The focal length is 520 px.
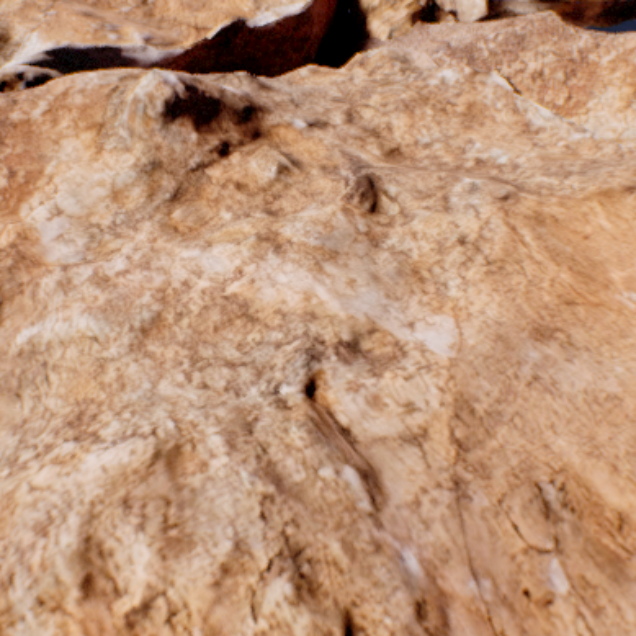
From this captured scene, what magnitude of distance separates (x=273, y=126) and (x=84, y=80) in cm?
909

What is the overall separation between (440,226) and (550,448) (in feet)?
24.1

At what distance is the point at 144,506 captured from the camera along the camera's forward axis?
1061cm

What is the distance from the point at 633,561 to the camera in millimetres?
12571

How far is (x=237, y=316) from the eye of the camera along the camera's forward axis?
50.1 feet

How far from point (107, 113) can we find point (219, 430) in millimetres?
16118

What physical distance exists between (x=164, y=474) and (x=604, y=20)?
57.6 m

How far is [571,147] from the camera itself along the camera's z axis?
20720 mm

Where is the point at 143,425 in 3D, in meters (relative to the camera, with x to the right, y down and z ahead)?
(-4.06, 2.46, 11.95)

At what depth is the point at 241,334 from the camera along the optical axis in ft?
49.2

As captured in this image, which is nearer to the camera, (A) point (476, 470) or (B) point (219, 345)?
(A) point (476, 470)

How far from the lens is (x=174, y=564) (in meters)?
10.1

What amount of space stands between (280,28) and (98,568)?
3169cm

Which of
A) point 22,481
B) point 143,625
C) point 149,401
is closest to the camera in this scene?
point 143,625

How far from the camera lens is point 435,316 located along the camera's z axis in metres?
15.5

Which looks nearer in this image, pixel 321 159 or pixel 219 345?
pixel 219 345

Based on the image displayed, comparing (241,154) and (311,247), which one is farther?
(241,154)

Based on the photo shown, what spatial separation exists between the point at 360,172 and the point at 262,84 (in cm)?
901

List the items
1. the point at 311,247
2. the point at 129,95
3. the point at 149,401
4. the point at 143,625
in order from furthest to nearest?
the point at 129,95
the point at 311,247
the point at 149,401
the point at 143,625

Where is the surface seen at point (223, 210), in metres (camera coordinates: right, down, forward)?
(-3.62, -4.10, 19.23)

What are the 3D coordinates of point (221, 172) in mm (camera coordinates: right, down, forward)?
(-3881, -5823, 20180)

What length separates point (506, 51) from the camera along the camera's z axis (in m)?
31.6

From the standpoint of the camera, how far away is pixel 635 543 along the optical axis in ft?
41.9
